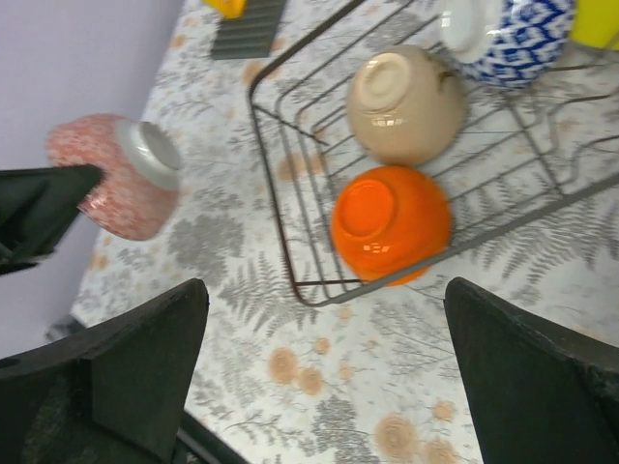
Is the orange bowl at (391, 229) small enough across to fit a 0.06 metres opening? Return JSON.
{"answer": false}
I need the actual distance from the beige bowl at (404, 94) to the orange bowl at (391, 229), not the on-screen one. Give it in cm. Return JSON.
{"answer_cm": 11.7}
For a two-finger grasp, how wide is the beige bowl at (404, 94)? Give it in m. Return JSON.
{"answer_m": 0.107}
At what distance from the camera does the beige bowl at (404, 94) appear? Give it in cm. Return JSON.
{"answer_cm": 35.8}
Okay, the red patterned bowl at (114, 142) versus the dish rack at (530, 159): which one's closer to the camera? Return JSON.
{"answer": "red patterned bowl"}
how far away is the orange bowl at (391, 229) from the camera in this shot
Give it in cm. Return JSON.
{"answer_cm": 34.8}
